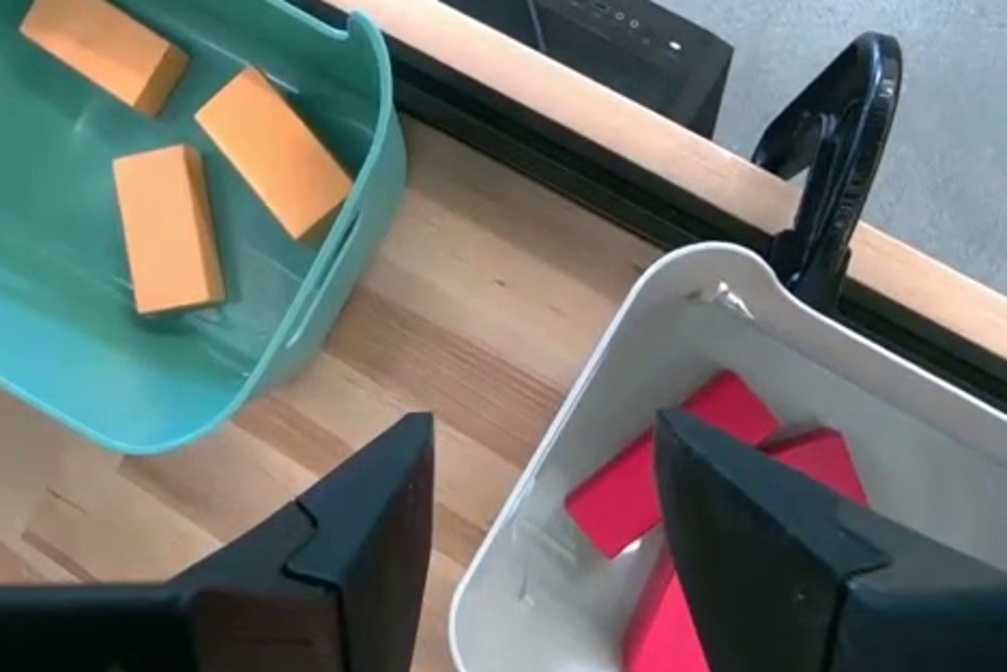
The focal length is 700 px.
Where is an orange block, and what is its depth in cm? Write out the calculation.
Location: (78, 26)
Endpoints: (84, 75), (125, 13)
Span in the image = √((125 − 84)² + (75 − 13)²) = 74 px
Actual span ≈ 2.9 cm
Distance from the camera = focal length × actual span ÷ span in the image = 700 × 2.9 ÷ 74 = 27.4 cm
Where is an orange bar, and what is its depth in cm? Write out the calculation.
Location: (265, 138)
Endpoints: (248, 177), (309, 127)
Span in the image = √((309 − 248)² + (177 − 127)²) = 79 px
Actual span ≈ 2.8 cm
Distance from the camera = focal length × actual span ÷ span in the image = 700 × 2.8 ÷ 79 = 24.8 cm
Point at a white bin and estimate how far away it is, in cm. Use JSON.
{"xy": [967, 475], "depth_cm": 24.3}
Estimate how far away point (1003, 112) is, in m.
1.032
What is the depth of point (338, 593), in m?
0.061
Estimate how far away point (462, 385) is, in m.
0.273
